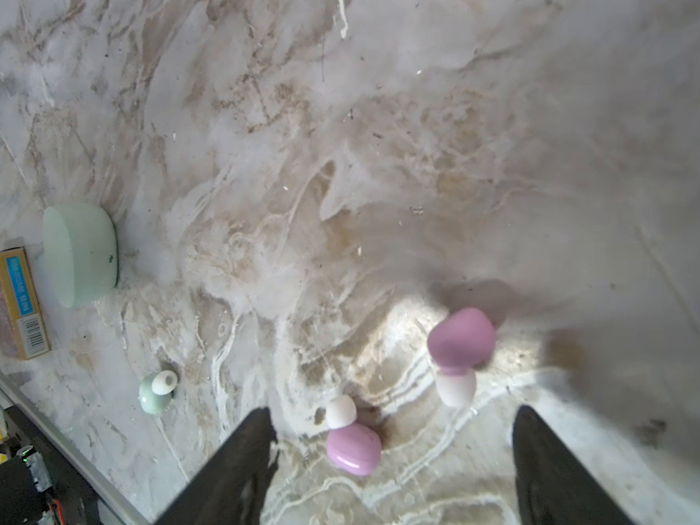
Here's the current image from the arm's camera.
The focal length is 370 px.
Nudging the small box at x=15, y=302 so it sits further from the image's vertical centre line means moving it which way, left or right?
Left
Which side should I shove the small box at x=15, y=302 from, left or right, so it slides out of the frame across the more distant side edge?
Left
